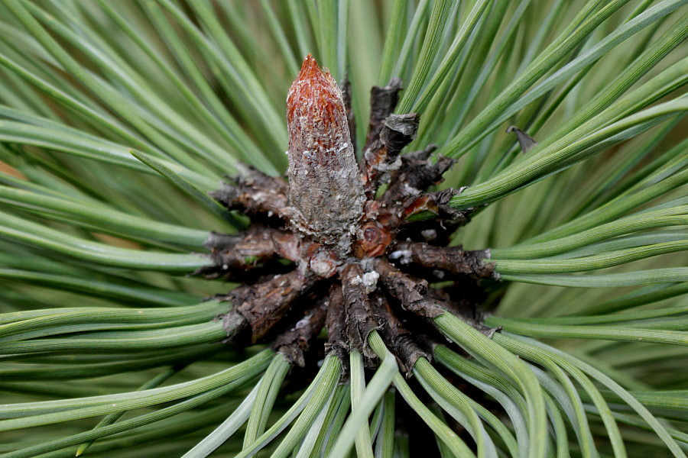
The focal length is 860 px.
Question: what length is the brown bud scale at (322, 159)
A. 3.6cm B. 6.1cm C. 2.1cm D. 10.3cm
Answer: C

